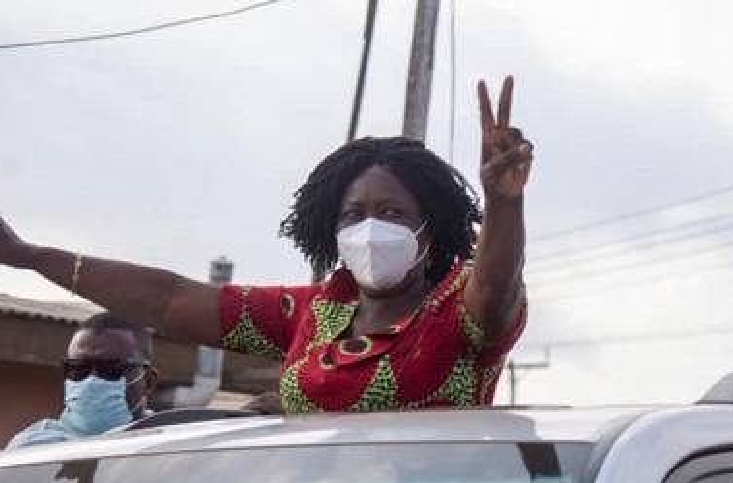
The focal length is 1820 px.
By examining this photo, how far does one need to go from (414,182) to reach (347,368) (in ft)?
1.64

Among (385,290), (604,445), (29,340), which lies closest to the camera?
(604,445)

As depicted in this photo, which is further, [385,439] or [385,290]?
[385,290]

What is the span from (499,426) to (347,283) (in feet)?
4.71

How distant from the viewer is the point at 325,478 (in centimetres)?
266

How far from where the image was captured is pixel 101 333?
577 cm

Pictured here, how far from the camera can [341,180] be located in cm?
418

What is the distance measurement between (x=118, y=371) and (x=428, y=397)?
214 cm

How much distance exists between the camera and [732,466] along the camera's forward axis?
266 centimetres

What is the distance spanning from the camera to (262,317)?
4288 mm

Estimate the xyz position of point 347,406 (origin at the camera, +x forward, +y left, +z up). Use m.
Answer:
(3.79, 0.04, -0.34)

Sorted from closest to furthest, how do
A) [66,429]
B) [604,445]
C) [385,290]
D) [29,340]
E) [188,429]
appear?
[604,445], [188,429], [385,290], [66,429], [29,340]

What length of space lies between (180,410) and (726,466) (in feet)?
3.93

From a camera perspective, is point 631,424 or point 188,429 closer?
point 631,424

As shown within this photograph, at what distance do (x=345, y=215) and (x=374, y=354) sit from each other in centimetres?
41

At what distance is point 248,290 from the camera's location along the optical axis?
170 inches

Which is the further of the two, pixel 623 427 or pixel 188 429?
pixel 188 429

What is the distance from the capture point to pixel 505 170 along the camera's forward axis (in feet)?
10.8

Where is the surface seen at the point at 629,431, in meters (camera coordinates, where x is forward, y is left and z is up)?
(2.53, -0.36, -0.26)

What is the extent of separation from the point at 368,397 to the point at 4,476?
3.22 feet

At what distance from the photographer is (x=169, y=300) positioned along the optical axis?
4.36 m

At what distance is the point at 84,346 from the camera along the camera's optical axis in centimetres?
576

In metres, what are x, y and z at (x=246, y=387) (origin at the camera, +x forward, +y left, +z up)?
(15.10, 0.99, -1.21)
